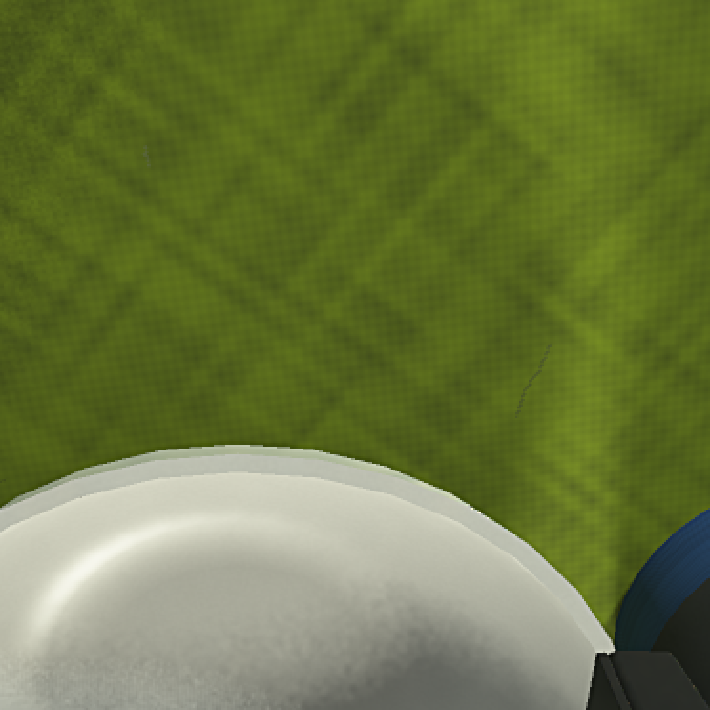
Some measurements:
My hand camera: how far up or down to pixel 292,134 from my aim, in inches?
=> Up 1.7 in
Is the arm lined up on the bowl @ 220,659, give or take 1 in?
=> No
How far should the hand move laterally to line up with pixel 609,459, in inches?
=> Right 3.0 in
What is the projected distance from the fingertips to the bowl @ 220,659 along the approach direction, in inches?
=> 2.9 in
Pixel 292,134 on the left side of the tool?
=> No
